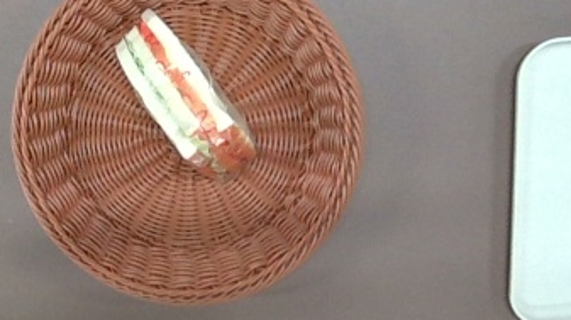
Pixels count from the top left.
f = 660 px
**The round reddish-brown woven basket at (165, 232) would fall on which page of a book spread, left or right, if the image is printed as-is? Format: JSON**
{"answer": "left"}

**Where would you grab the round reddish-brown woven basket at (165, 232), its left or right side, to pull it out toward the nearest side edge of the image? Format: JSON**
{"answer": "left"}

